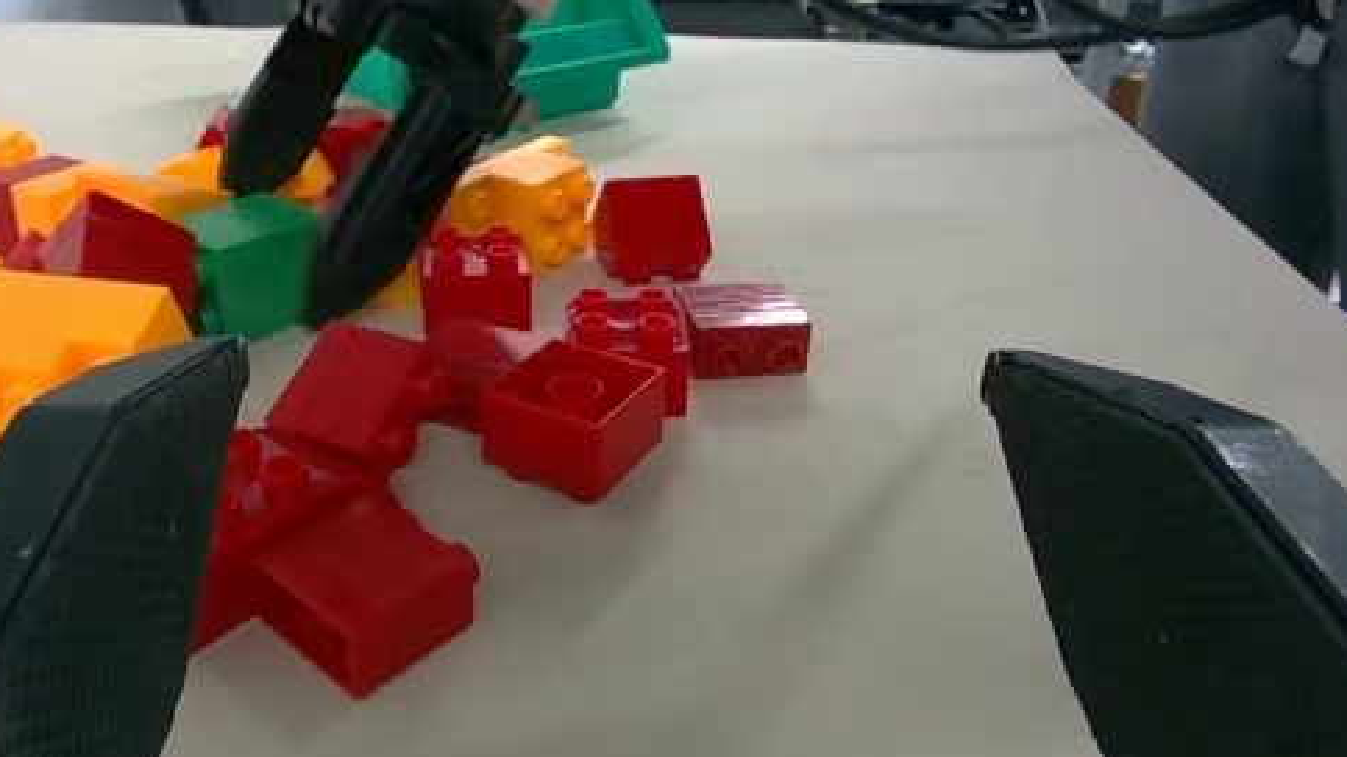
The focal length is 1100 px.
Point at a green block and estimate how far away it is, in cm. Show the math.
Pixel: (257, 240)
Edges: (250, 199), (268, 334)
Span in the image = sqrt((268 - 250)^2 + (334 - 199)^2) = 136 px
Actual span: about 3.9 cm
Depth = focal length * actual span / span in the image = 1100 * 3.9 / 136 = 31.5 cm
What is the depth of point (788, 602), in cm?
21.1
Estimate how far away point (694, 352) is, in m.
0.282
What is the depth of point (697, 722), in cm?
18.4
